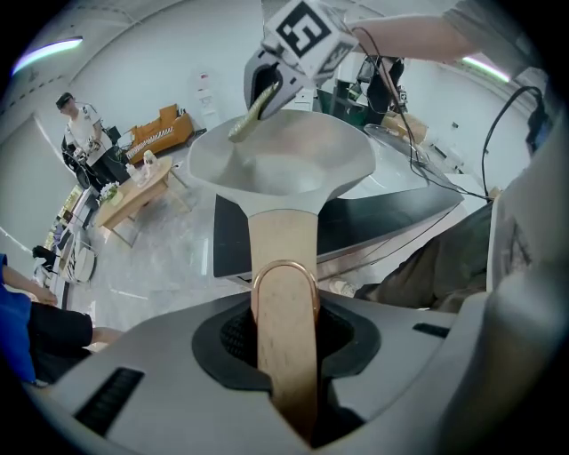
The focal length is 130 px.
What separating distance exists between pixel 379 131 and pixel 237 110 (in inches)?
114.37

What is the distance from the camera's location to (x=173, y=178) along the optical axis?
1.527m

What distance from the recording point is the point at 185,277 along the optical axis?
921 millimetres

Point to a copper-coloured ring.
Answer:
(285, 264)

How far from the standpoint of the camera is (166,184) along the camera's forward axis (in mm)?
904

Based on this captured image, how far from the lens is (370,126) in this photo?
453mm

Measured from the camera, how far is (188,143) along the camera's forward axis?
204.6 cm

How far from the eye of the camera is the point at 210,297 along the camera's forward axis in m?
0.858

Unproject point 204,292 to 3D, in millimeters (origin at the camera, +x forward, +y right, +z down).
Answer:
(868, -602, 515)

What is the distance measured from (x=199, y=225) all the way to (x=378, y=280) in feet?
5.500

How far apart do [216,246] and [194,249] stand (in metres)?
1.107

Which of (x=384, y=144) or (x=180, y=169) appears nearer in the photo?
(x=384, y=144)

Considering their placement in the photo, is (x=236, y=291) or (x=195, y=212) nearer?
(x=236, y=291)

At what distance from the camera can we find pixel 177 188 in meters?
1.421

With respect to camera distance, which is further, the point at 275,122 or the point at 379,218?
the point at 275,122

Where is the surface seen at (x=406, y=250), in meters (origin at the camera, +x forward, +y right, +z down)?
(1.053, 1.231, 0.252)

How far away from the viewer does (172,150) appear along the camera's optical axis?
77.52 inches

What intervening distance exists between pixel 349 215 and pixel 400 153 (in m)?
0.430
